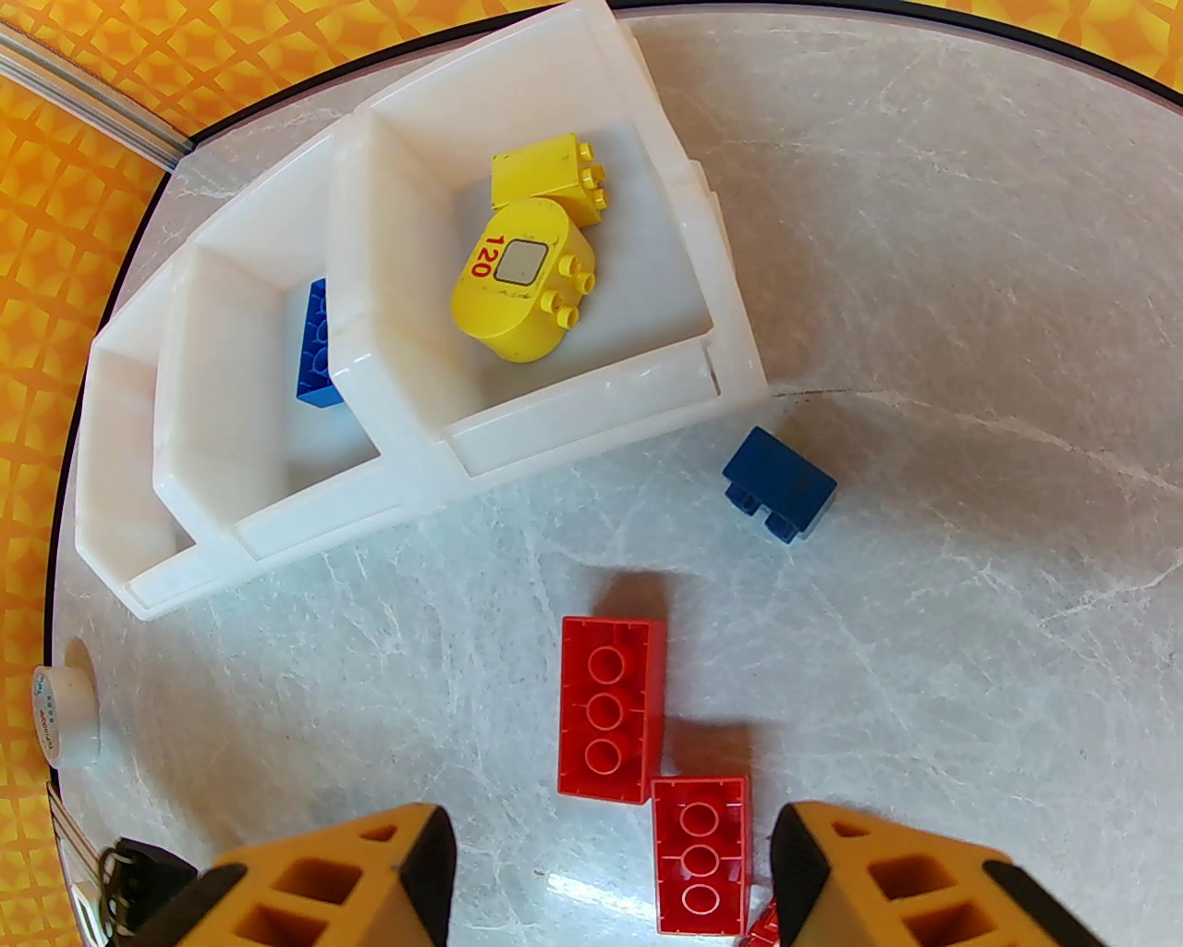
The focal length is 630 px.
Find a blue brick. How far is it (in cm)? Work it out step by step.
Pixel: (778, 491)
Opposite edges: (733, 456), (818, 518)
Apparent size = √((818 − 733)² + (518 − 456)²) = 105 px
Real size ≈ 3.3 cm
Depth = focal length × real size / apparent size = 630 × 3.3 / 105 = 19.8 cm
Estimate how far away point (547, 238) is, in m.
0.223
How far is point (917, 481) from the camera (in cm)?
20.1
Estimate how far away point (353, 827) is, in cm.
7.3
